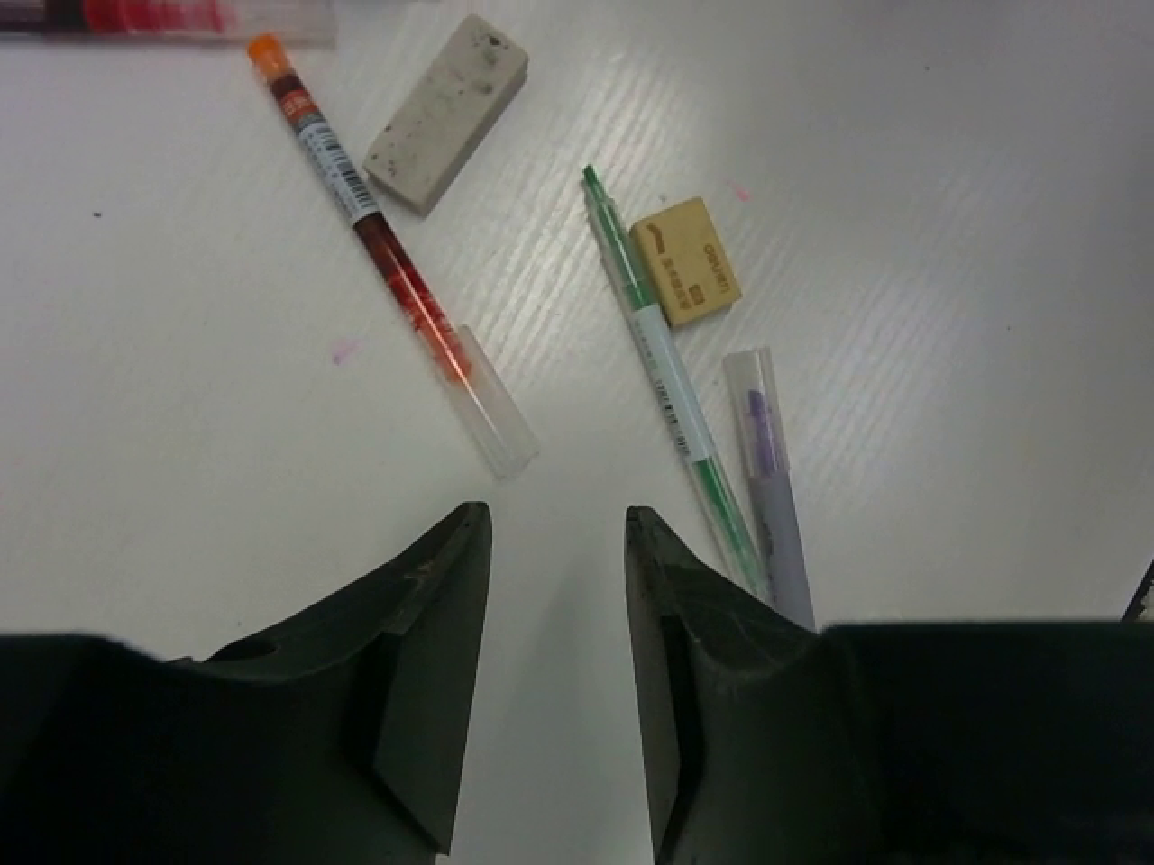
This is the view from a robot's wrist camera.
- What's the z-distance of the green pen at (668, 379) from the camera?
a: 34.7 centimeters
b: 20.8 centimeters
c: 96.9 centimeters
d: 58.0 centimeters
- b
- What's the z-distance of the white eraser at (446, 137) from the camera?
a: 11.5 centimeters
b: 19.6 centimeters
- b
- What's the z-distance of the red pen at (390, 271) from the camera?
a: 12.8 centimeters
b: 5.3 centimeters
c: 8.2 centimeters
d: 20.0 centimeters
- d
- What's the z-distance of the purple pen at (772, 478) from the camera?
a: 72.4 centimeters
b: 39.3 centimeters
c: 21.3 centimeters
- c
- What's the z-distance of the tan eraser at (686, 260) from the camera?
a: 38.6 centimeters
b: 20.2 centimeters
- b
